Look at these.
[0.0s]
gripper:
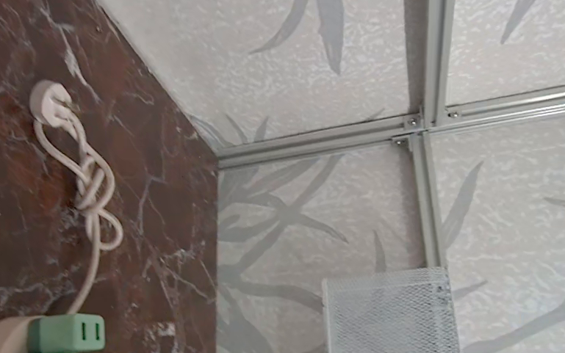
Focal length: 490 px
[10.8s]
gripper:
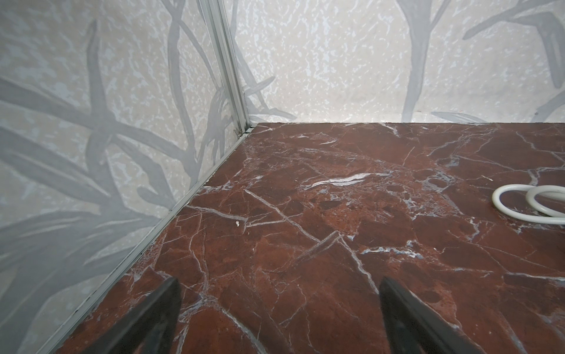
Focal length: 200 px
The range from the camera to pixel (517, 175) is 10 inches.
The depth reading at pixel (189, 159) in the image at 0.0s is 32 inches.
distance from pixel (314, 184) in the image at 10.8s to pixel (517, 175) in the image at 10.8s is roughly 10 inches
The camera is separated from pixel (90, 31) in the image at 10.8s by 10 inches.
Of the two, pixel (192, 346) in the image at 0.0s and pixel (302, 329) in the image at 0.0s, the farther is pixel (302, 329) in the image at 0.0s.
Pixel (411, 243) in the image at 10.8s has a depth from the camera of 8 inches.
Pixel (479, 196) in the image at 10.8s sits 9 inches from the camera.
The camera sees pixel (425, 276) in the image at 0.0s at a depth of 29 inches.
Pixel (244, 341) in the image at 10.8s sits 6 inches from the camera.
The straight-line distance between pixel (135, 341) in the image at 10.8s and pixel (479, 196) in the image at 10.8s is 13 inches.
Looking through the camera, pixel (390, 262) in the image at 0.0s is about 34 inches away.
